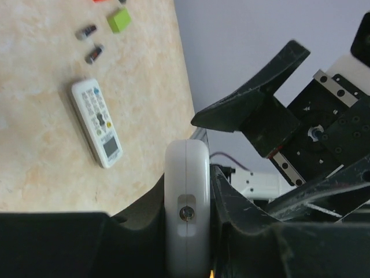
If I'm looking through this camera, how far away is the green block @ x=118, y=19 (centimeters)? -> 43.3 centimeters.
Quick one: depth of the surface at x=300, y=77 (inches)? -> 27.8 inches.
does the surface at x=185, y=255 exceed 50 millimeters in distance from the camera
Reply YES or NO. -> YES.
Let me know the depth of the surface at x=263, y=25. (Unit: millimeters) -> 683 millimeters.
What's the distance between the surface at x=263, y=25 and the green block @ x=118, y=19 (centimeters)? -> 43.0 centimeters.
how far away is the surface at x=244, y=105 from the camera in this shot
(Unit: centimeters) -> 22.9 centimeters.
